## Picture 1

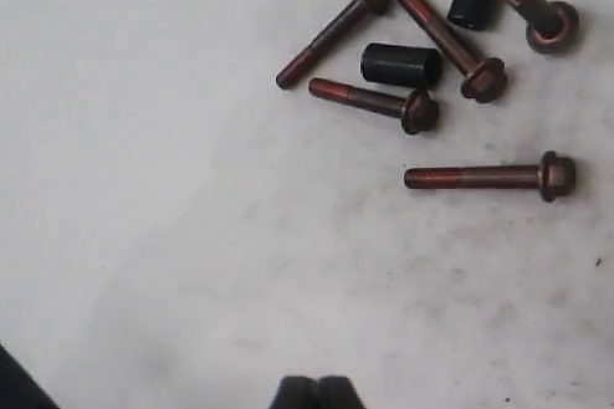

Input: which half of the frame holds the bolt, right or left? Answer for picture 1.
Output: Right.
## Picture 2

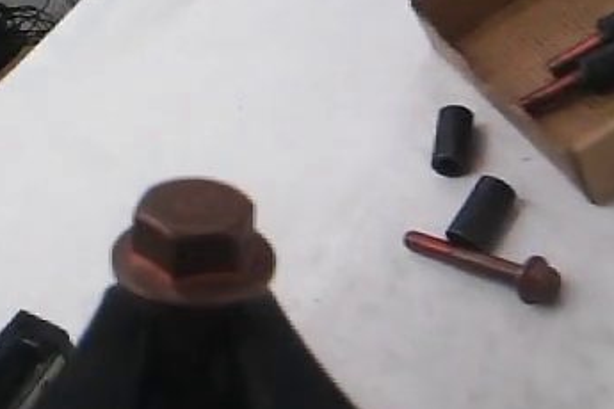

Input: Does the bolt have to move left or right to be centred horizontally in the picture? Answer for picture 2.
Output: Right.
